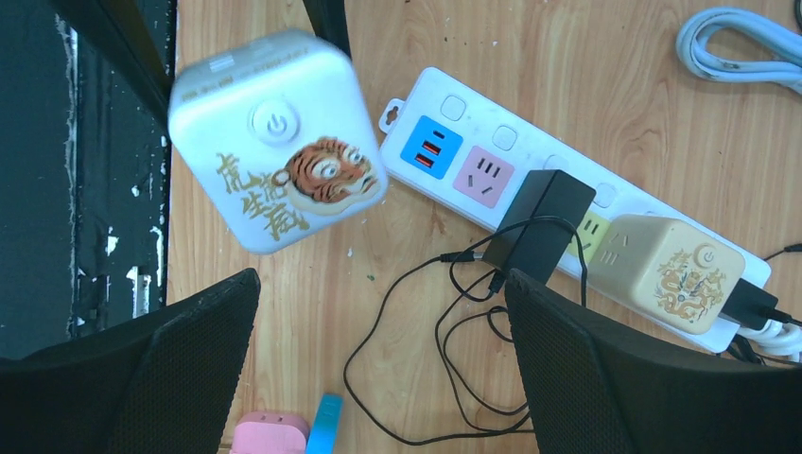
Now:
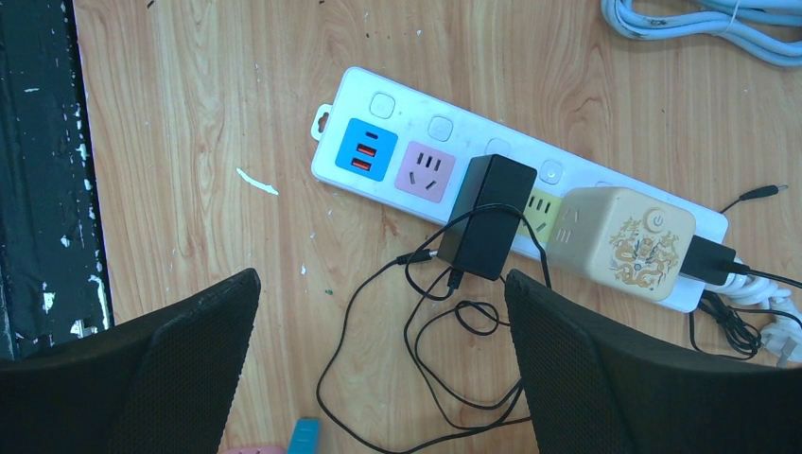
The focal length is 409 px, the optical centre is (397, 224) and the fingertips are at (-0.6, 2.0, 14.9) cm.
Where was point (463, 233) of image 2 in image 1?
[516, 241]
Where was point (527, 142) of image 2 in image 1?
[585, 163]
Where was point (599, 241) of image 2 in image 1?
[647, 268]
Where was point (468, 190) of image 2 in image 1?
[523, 200]
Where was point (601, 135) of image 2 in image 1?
[655, 168]
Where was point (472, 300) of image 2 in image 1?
[506, 306]
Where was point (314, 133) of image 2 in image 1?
[382, 125]
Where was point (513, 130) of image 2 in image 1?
[573, 150]
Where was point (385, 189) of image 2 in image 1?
[443, 188]
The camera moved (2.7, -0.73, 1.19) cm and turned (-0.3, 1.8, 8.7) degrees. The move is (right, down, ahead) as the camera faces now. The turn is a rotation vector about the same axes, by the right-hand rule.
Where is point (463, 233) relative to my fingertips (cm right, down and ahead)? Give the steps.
In image 1: (516, 241)
Lens distortion: small
With the camera's turn undone = (516, 241) rotated by (0.3, -1.8, -8.7) degrees = (503, 222)
Shift in x = 503 - 463 = 40 px
Pixels from centre = 503 - 397 = 106 px
Depth = (focal length * move right - pixels from centre * move ahead) / shift = (409 * 2.7 - 106 * 1.19) / 40 = (1104.3 - 126.14) / 40 = 978.16 / 40 = 24.5 cm
Right of the camera = (x - centre x) * depth / focal length = (463 - 397) * 24.5 / 409 = 4.0 cm
Down from the camera = (y - centre y) * depth / focal length = (233 - 224) * 24.5 / 409 = 0.5 cm
Offset = (right, down, depth) - fingertips = (4.0, 0.5, 24.5) - (-0.6, 2.0, 14.9) = (4.6, -1.5, 9.6) cm
Between the fingers? no
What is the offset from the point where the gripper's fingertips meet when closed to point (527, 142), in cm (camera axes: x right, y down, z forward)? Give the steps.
In image 1: (585, 163)
Lens distortion: small
With the camera's turn undone = (585, 163) rotated by (0.3, -1.8, -8.7) degrees = (559, 135)
Shift in x = 559 - 527 = 32 px
Pixels from centre = 559 - 397 = 162 px
Depth = (focal length * move right - pixels from centre * move ahead) / shift = (409 * 2.7 - 162 * 1.19) / 32 = (1104.3 - 192.78) / 32 = 911.52 / 32 = 28.5 cm
Right of the camera = (x - centre x) * depth / focal length = (527 - 397) * 28.5 / 409 = 9.1 cm
Down from the camera = (y - centre y) * depth / focal length = (142 - 224) * 28.5 / 409 = -5.7 cm
Offset = (right, down, depth) - fingertips = (9.1, -5.7, 28.5) - (-0.6, 2.0, 14.9) = (9.7, -7.7, 13.6) cm
Between the fingers? no
